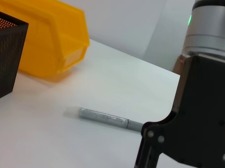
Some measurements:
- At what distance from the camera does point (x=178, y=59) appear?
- Approx. 2570 millimetres
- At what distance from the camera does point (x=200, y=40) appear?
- Approx. 249 millimetres
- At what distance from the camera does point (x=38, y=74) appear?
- Approx. 500 millimetres
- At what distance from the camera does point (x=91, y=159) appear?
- Approx. 358 millimetres
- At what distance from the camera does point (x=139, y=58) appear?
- Approx. 893 millimetres
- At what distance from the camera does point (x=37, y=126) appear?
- Approx. 378 millimetres
